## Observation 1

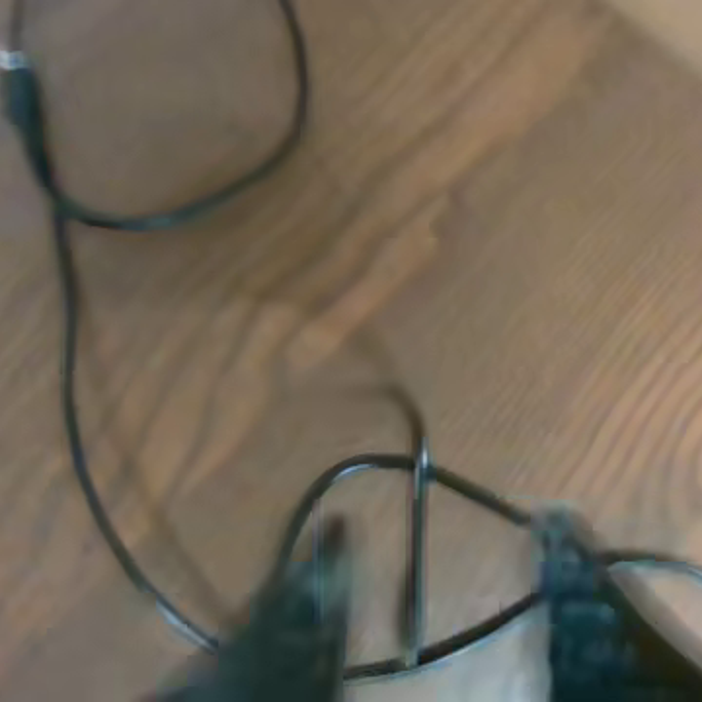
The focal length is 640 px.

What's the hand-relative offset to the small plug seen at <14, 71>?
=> left by 0.216 m, up by 0.067 m and forward by 0.279 m
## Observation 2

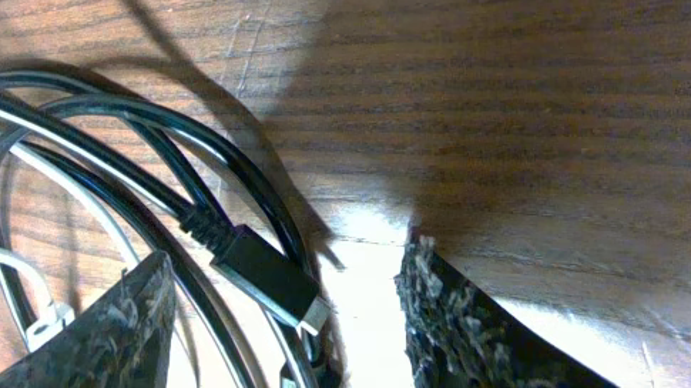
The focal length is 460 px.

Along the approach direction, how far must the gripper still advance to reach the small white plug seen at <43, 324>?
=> 0.040 m
